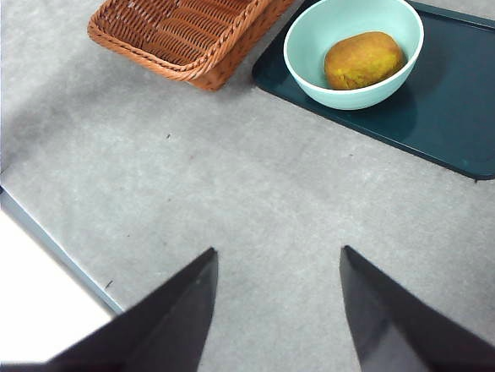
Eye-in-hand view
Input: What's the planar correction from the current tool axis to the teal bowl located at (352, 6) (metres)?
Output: 0.073 m right, 0.084 m up
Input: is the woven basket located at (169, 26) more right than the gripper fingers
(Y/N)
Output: N
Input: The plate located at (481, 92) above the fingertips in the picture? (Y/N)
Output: Y
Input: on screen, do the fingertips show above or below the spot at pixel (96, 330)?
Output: Above
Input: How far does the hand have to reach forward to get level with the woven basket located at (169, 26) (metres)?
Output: Approximately 0.416 m
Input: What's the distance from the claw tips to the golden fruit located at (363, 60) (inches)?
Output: Approximately 10.1 in
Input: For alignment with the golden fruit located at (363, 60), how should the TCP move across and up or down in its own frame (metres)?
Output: 0.076 m right, 0.039 m up
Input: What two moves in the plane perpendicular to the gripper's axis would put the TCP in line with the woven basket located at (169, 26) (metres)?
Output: 0.137 m left, 0.064 m up
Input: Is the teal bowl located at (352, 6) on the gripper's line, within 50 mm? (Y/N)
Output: N
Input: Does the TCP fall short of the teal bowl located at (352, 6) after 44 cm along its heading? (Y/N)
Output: N
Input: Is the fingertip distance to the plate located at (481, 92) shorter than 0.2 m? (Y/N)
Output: N
